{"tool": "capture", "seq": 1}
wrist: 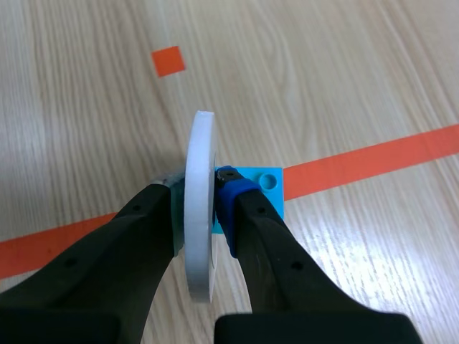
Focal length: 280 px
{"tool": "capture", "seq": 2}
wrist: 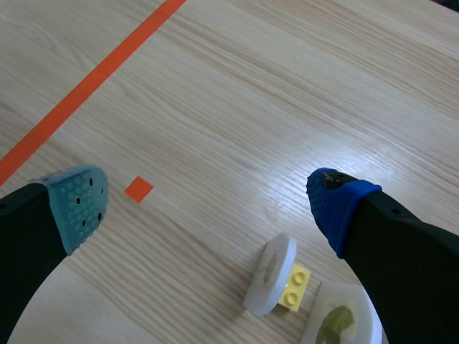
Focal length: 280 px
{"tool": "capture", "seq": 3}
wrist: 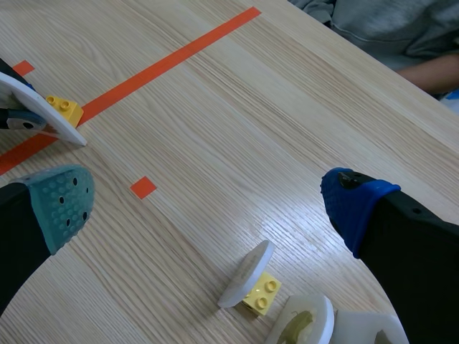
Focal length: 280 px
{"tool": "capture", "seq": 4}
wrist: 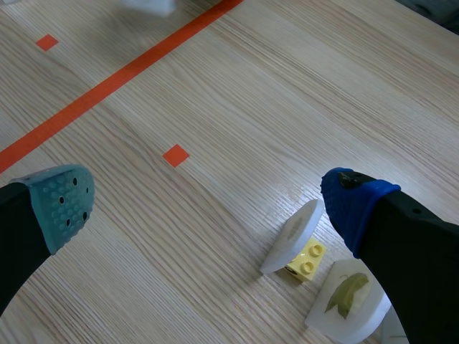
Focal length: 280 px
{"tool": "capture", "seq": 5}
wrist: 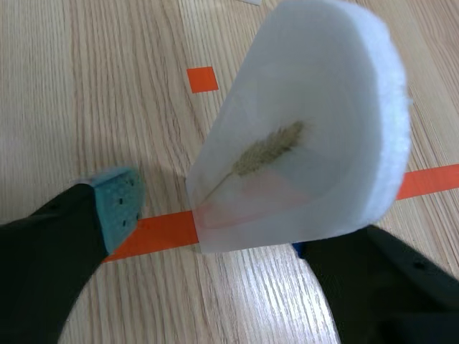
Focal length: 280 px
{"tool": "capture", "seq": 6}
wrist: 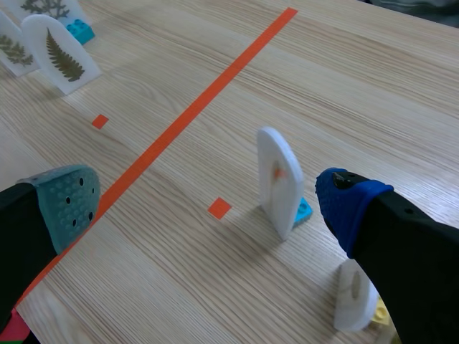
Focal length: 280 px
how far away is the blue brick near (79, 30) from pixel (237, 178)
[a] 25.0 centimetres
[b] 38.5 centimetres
b
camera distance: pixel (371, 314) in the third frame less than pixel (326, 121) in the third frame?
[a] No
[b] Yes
b
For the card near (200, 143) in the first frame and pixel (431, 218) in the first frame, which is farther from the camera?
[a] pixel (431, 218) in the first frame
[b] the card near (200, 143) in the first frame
a
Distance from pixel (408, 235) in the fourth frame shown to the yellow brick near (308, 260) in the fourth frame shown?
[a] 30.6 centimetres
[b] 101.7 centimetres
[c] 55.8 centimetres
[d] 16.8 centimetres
d
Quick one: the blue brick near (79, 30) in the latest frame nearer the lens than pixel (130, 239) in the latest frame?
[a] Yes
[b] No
b
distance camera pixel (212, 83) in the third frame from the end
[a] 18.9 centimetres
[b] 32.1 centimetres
b
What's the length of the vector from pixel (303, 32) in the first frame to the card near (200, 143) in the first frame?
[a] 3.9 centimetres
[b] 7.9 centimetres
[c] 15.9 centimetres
c
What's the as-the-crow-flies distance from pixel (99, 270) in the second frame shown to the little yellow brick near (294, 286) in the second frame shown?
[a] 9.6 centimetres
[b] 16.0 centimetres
b
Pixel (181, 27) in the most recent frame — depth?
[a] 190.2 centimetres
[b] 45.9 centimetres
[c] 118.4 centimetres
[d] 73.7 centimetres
b
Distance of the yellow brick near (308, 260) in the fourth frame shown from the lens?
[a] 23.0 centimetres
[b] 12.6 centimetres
a
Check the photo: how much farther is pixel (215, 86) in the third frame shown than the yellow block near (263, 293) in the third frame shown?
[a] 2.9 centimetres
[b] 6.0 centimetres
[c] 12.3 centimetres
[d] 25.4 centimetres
c
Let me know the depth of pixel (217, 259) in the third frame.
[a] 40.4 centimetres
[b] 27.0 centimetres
b
